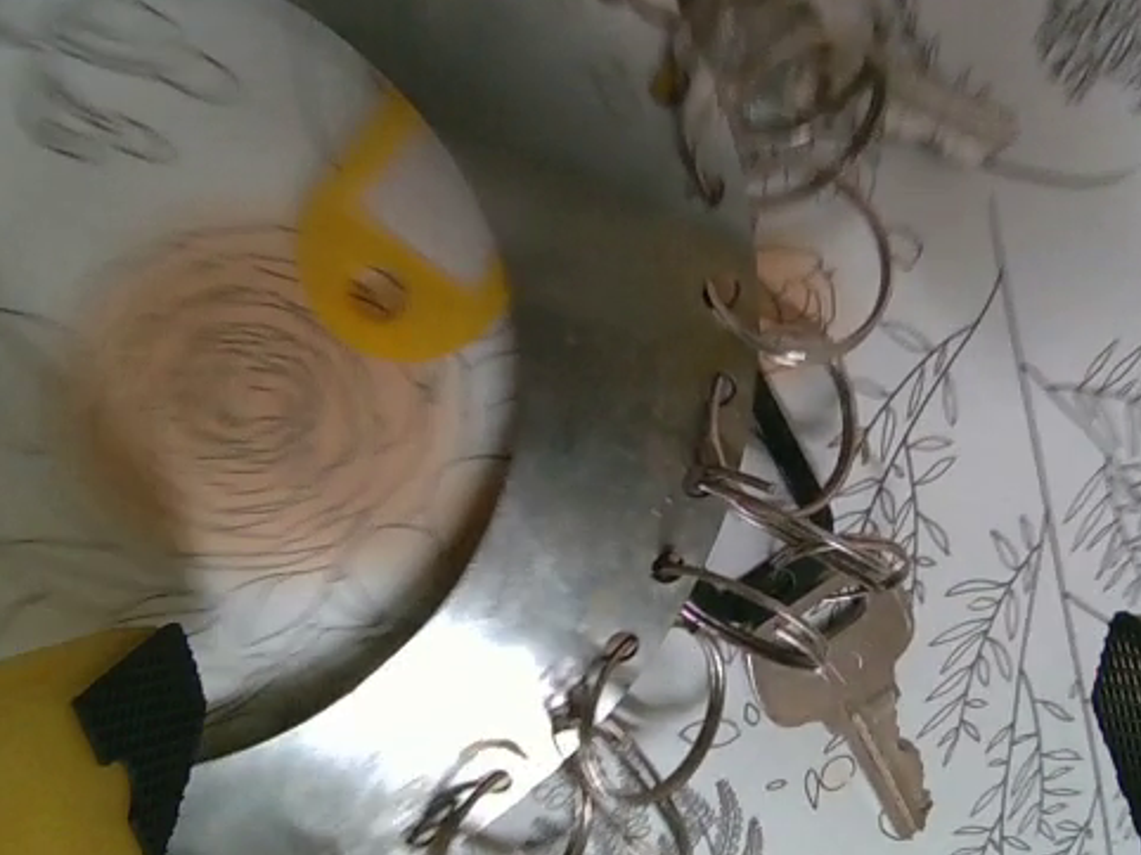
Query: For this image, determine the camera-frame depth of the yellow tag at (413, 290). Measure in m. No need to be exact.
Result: Approximately 0.10 m
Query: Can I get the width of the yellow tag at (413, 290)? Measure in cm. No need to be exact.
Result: Approximately 2 cm
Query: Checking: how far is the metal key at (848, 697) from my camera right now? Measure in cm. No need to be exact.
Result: Approximately 13 cm
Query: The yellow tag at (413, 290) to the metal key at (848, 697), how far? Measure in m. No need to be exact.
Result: Approximately 0.09 m
